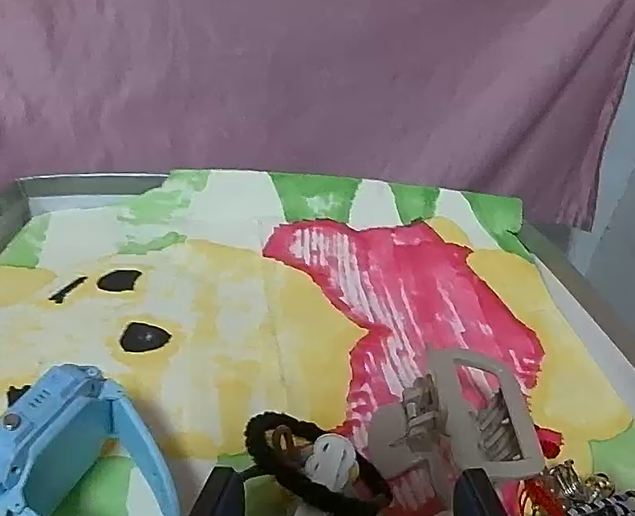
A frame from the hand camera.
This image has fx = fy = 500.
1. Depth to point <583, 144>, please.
1023 mm.
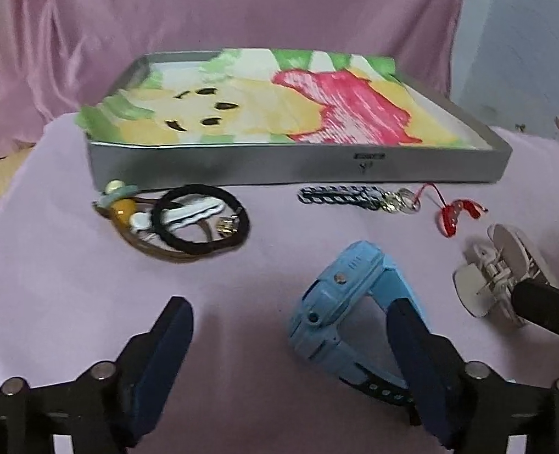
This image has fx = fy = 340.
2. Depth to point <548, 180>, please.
315 mm.
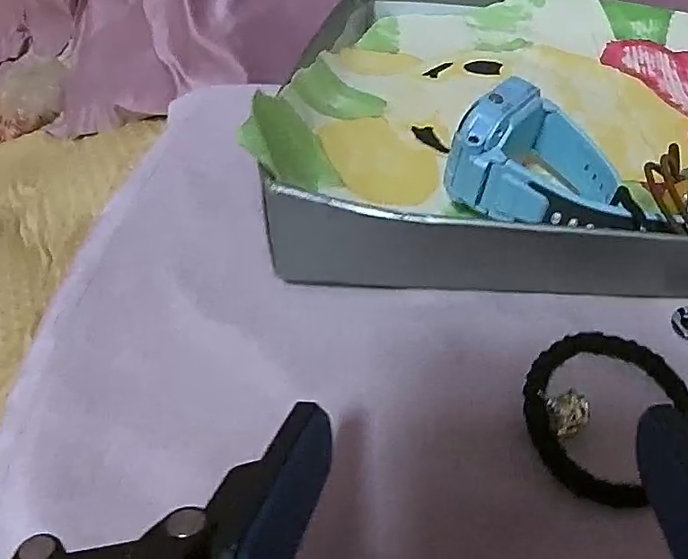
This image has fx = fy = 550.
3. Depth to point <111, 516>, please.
128 mm.
